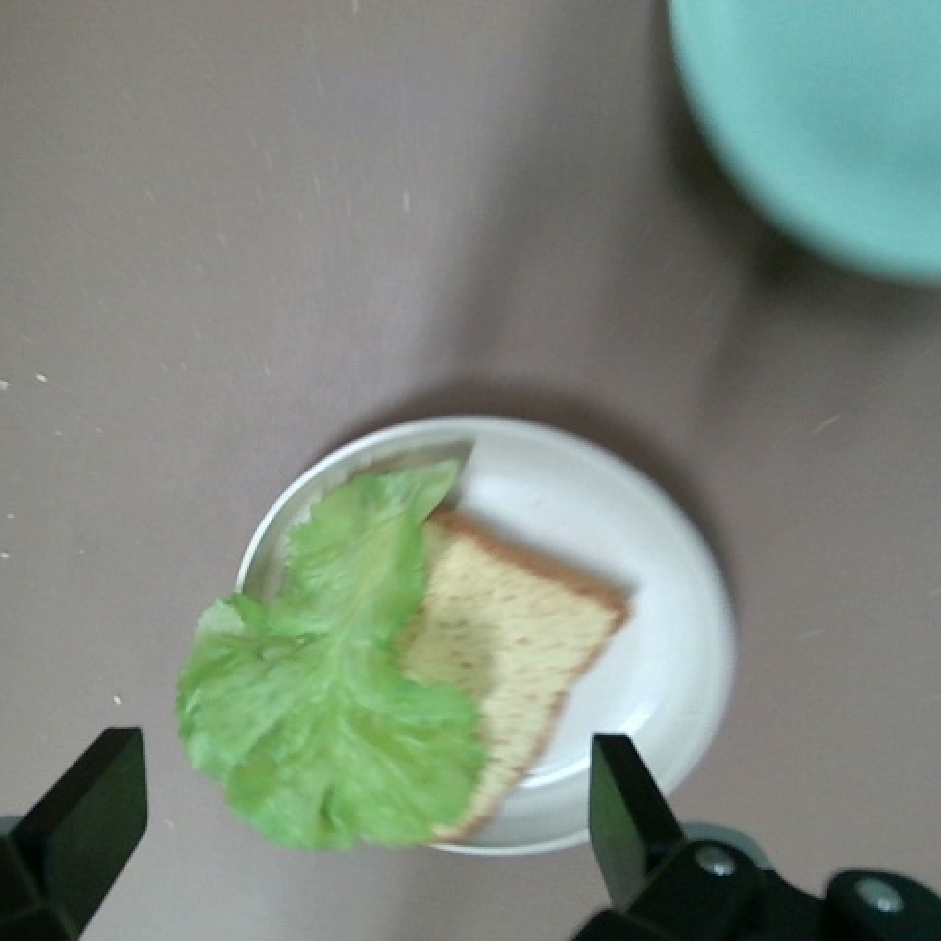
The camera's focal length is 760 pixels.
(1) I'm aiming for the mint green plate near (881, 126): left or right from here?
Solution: That's right.
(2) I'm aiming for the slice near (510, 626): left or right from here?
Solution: That's right.
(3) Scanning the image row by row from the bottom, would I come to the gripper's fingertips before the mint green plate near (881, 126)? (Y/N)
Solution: Y.
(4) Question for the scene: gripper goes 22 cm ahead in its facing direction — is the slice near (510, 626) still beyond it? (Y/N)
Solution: N
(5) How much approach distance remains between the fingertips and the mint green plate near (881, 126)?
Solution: The mint green plate near (881, 126): 9.4 cm.
